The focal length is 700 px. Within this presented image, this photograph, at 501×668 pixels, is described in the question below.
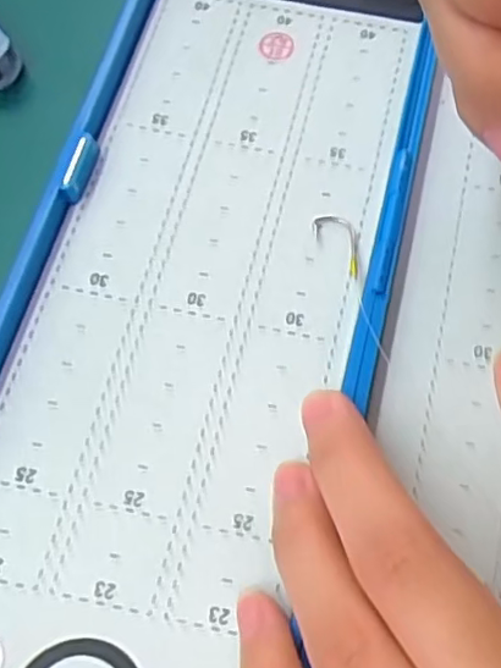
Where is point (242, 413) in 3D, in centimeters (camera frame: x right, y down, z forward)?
(-0.1, 1.9, 16.9)

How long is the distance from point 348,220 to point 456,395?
0.181 feet

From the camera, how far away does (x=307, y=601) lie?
0.127 metres

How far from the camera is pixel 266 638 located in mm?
138

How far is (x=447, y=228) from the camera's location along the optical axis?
18.1 centimetres

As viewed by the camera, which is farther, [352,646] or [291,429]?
[291,429]

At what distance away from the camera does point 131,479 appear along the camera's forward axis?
166mm

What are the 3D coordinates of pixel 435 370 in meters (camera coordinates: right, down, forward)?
(0.046, 0.009, 0.166)

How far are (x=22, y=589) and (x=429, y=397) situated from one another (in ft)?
0.328

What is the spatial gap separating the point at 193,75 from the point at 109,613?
0.147m

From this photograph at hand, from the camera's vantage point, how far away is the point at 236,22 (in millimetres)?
214

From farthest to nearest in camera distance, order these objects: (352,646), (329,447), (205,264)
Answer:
(205,264), (329,447), (352,646)

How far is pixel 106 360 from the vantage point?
0.177 m

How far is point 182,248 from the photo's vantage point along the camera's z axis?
0.187 m

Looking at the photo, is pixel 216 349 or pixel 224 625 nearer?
pixel 224 625

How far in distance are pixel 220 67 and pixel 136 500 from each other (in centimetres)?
12.6

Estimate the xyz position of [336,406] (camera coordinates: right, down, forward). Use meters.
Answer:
(0.019, 0.016, 0.152)

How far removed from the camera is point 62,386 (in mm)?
176

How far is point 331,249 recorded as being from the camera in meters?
0.182

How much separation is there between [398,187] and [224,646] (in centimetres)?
11.6

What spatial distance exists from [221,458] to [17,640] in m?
0.056

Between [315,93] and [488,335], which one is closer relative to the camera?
[488,335]

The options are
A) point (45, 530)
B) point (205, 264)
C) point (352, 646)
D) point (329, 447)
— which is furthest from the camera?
point (205, 264)
